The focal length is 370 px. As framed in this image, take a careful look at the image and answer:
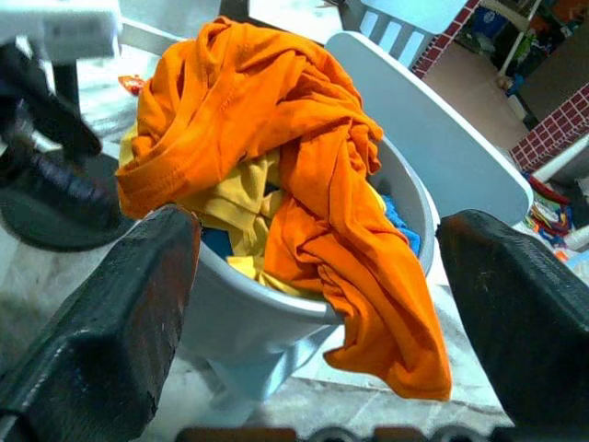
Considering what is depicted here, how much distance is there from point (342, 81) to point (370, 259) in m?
0.223

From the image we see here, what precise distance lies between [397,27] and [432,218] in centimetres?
106.6

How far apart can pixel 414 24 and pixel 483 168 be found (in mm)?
983

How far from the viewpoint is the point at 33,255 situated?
84.4cm

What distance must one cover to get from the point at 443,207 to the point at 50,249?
0.843 m

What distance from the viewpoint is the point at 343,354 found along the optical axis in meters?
0.317

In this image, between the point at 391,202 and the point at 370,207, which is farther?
the point at 391,202

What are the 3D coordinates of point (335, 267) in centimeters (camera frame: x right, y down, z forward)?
(3.6, 4.2, 31.7)

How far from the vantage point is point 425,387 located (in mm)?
292

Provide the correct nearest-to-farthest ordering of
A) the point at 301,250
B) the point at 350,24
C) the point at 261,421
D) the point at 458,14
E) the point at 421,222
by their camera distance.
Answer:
the point at 301,250, the point at 421,222, the point at 261,421, the point at 350,24, the point at 458,14

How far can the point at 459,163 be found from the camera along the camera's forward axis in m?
0.511

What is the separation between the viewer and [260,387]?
573 mm

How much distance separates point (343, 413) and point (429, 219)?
25.44 inches

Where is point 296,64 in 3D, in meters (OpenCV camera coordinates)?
(0.004, -0.145, 0.353)

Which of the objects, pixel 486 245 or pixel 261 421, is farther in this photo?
pixel 261 421

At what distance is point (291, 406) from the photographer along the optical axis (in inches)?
33.93

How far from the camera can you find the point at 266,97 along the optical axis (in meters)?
0.336

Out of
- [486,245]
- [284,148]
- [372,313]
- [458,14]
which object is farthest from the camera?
[458,14]

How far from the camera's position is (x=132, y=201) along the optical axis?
0.953 ft

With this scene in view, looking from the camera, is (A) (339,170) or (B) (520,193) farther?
(B) (520,193)

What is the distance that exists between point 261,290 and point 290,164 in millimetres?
140

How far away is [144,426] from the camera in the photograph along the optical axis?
0.073m

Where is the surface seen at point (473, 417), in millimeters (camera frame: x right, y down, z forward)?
(496, 546, 1018)
